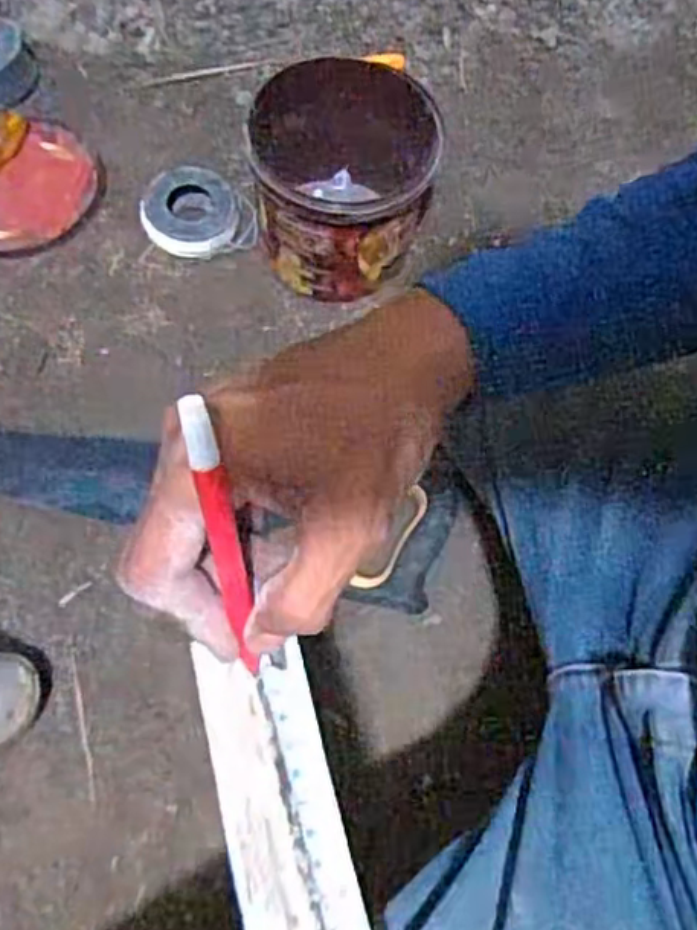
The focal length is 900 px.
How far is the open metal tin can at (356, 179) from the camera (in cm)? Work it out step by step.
Edge pixels: (343, 57), (343, 302)
Actual size ≈ 21.9 cm
Size in the image = 302 − 57 = 245 px
Distance from the camera = focal length × actual size ÷ size in the image = 900 × 21.9 ÷ 245 = 80.4 cm
